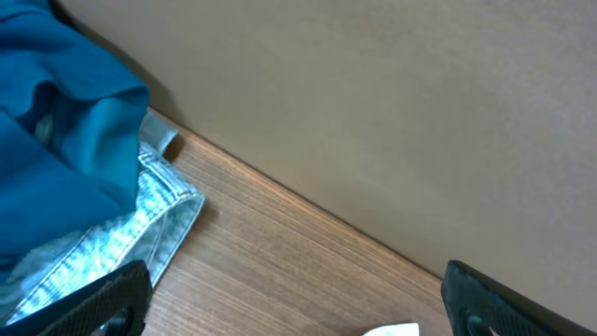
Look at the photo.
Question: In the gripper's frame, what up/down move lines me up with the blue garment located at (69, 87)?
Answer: Up 2.9cm

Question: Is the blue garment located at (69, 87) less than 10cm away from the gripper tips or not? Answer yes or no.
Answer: No

